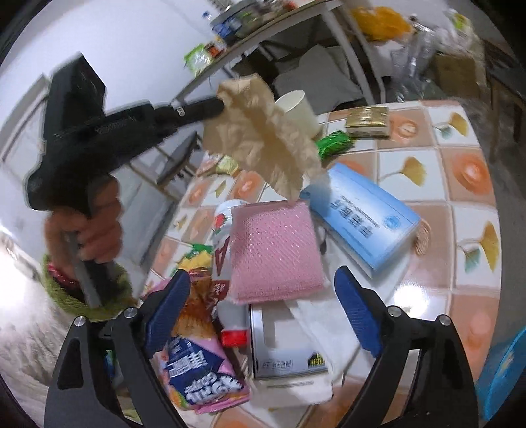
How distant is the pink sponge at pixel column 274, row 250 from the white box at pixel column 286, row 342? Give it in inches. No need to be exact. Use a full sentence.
The white box at pixel column 286, row 342 and the pink sponge at pixel column 274, row 250 are 3 inches apart.
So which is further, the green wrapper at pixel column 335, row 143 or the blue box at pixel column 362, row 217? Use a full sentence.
Between the green wrapper at pixel column 335, row 143 and the blue box at pixel column 362, row 217, the object deeper in the scene is the green wrapper.
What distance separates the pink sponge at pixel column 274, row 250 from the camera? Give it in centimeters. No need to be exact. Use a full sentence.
The range from the camera to the pink sponge at pixel column 274, row 250 is 18 centimeters.
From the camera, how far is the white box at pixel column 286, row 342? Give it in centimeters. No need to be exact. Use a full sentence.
Along the camera's viewing axis, the white box at pixel column 286, row 342 is 16 centimeters out.
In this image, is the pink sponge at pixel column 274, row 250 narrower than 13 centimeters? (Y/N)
Y
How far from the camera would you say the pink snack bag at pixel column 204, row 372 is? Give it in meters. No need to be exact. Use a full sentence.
Relative to the camera, the pink snack bag at pixel column 204, row 372 sits at a depth of 0.16 meters.
